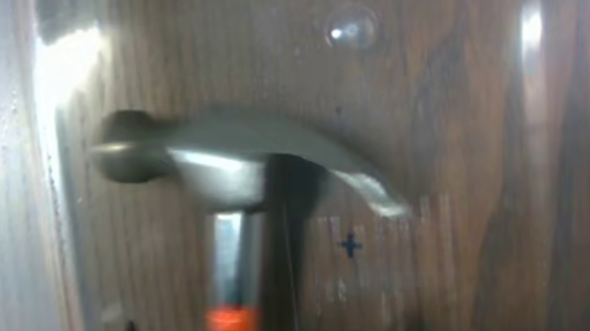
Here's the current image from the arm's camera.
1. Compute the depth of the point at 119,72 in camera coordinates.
5 inches.
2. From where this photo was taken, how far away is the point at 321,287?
5 inches.
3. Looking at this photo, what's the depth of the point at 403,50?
5 inches.
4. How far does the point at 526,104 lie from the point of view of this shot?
5 inches.
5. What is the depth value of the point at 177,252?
5 inches.
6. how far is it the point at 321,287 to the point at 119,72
3 inches.
